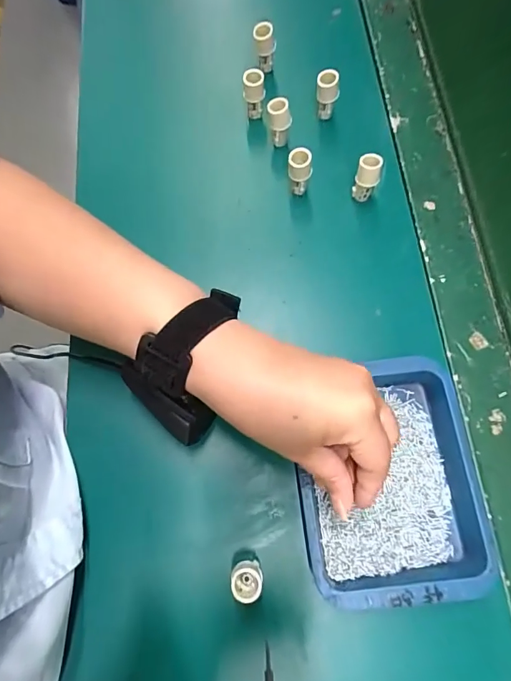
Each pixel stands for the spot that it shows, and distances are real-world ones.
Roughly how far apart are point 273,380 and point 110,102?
1188 mm

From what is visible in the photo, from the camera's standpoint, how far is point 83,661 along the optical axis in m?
0.295

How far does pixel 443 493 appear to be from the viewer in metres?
0.303

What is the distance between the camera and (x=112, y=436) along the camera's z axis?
335 millimetres

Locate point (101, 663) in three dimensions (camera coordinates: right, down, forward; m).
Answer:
(-0.112, 0.235, 0.297)

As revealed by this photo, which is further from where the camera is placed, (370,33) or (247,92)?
(370,33)

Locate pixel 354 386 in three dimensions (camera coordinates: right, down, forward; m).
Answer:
(0.054, 0.025, 0.230)

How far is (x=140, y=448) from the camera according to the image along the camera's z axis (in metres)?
0.336

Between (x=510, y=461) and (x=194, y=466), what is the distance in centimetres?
24.0

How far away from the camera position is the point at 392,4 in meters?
0.444

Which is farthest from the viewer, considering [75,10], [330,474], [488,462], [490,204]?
[75,10]

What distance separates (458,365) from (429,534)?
129 millimetres

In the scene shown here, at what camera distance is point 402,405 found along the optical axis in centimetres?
32.2

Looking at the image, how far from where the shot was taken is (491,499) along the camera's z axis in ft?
1.004

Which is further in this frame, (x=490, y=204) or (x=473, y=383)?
(x=490, y=204)

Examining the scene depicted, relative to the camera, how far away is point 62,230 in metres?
0.257

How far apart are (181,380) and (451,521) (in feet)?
0.709

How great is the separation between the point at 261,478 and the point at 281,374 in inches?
5.16

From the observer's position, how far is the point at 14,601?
21.7cm

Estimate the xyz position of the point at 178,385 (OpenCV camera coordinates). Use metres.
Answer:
(-0.047, 0.027, 0.249)

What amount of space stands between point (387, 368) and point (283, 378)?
0.369 feet

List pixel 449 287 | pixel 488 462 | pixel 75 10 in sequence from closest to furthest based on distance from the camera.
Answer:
pixel 488 462, pixel 449 287, pixel 75 10
